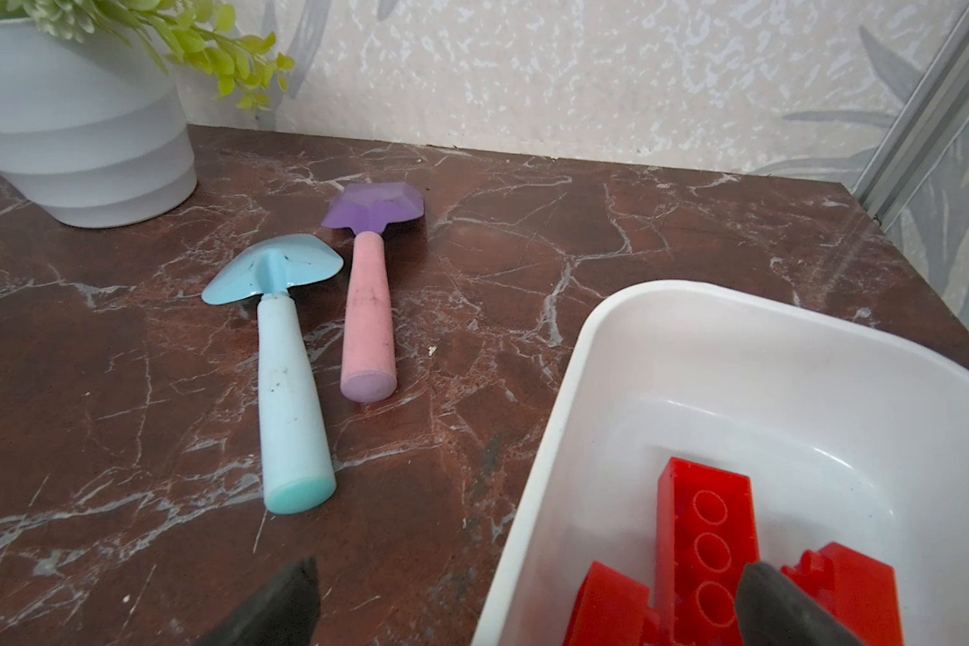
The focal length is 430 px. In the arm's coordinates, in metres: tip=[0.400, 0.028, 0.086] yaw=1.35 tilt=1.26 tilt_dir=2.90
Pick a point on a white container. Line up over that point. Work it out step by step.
White container: at (892, 459)
Spot straight below the gripper: (513, 599)
Error right in the image ≈ 0.168 m
Error up in the image ≈ 0.064 m
Image right, in the arm's axes = (cos(yaw), sin(yaw)) = (cos(1.35), sin(1.35)) = (0.219, 0.976)
Image up, in the arm's axes = (-sin(yaw), cos(yaw)) = (-0.976, 0.219)
Move = error right * image right + error up * image up = 0.168 * (0.219, 0.976) + 0.064 * (-0.976, 0.219) = (-0.026, 0.178) m
New position = tip + move = (0.400, 0.028) + (-0.026, 0.178) = (0.374, 0.206) m
Length of the move = sqrt((-0.026)^2 + 0.178^2) = 0.180 m
Lined up already (within 0.02 m)? 0.180 >= 0.02, so no
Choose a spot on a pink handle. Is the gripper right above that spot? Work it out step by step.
Pink handle: at (367, 377)
Spot straight below the gripper: (513, 599)
Error right in the image ≈ -0.067 m
Error up in the image ≈ 0.099 m
Image right, in the arm's axes = (cos(yaw), sin(yaw)) = (cos(1.35), sin(1.35)) = (0.219, 0.976)
Image up, in the arm's axes = (-sin(yaw), cos(yaw)) = (-0.976, 0.219)
Move = error right * image right + error up * image up = -0.067 * (0.219, 0.976) + 0.099 * (-0.976, 0.219) = (-0.111, -0.044) m
New position = tip + move = (0.400, 0.028) + (-0.111, -0.044) = (0.289, -0.016) m
Length of the move = sqrt((-0.111)^2 + (-0.044)^2) = 0.119 m
Lined up (within 0.02 m)? 0.119 >= 0.02, so no
